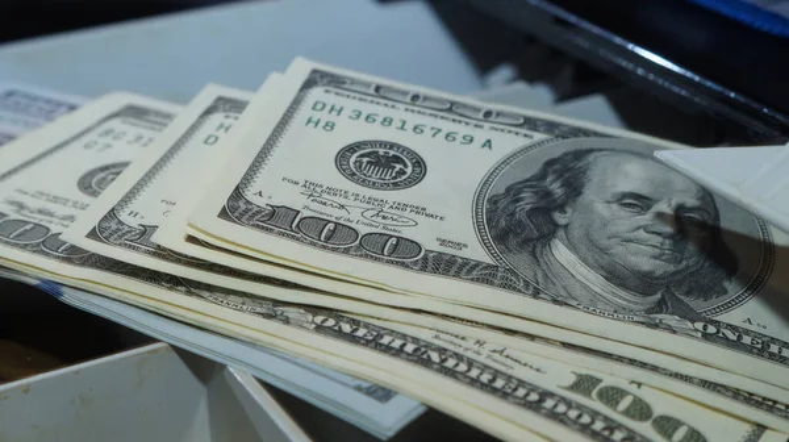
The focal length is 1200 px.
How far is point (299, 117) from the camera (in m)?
0.206
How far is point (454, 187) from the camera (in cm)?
19.3
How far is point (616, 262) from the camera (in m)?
0.180
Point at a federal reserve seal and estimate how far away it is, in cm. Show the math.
Location: (380, 165)
Edges: (335, 158), (426, 171)
Apparent size = √((426 − 335)² + (171 − 158)²) = 92 px
Actual size ≈ 1.5 cm
Distance = focal length × actual size / apparent size = 1200 × 1.5 / 92 = 19.6 cm
